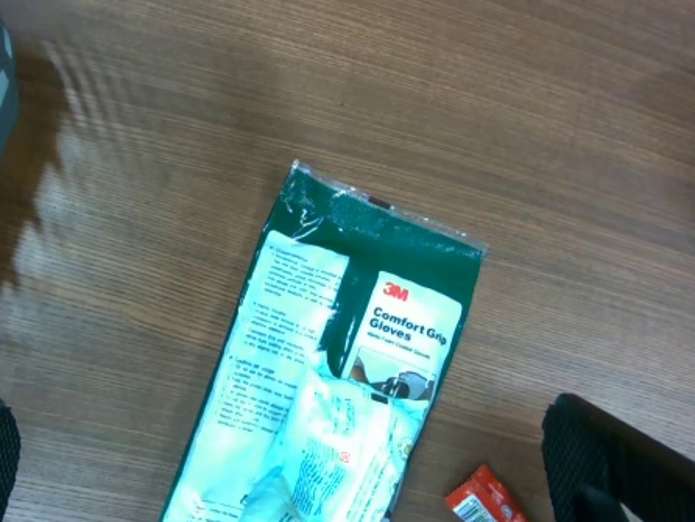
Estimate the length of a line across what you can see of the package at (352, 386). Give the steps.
Actual size ≈ 12.6 cm
Edge pixels: (226, 342), (428, 413)
Apparent size = √((428 − 226)² + (413 − 342)²) = 214 px
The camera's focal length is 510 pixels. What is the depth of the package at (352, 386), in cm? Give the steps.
Depth = focal length × actual size ÷ apparent size = 510 × 12.6 ÷ 214 = 30.0 cm
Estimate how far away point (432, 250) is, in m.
0.318
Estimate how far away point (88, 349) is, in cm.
29.2
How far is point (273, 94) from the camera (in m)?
0.326
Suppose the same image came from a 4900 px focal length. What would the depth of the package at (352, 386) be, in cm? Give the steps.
Depth = focal length × actual size ÷ apparent size = 4900 × 12.6 ÷ 214 = 288.5 cm
